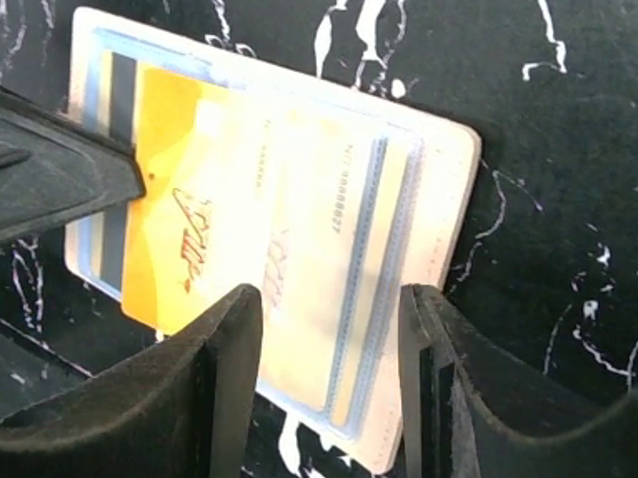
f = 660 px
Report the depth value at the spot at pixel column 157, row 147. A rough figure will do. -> 22 centimetres.
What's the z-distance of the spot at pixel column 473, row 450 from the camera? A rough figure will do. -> 7 centimetres.
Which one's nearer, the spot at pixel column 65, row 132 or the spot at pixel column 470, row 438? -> The spot at pixel column 470, row 438.
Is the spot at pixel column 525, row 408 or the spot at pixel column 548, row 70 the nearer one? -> The spot at pixel column 525, row 408.
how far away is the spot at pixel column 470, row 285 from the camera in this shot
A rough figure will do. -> 17 centimetres.
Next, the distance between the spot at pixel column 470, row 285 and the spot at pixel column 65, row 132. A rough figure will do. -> 13 centimetres.
